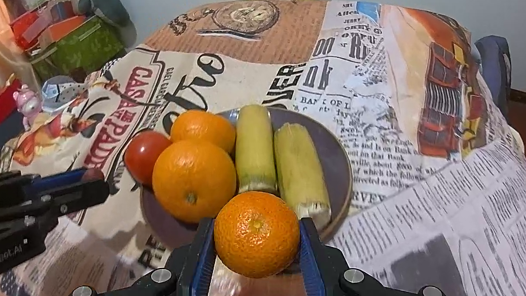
required jaw opening for the small orange seen at (256, 228) ... 3 centimetres
distance from the mandarin seen at (191, 125) to the dark purple plate seen at (169, 230) ... 9 centimetres
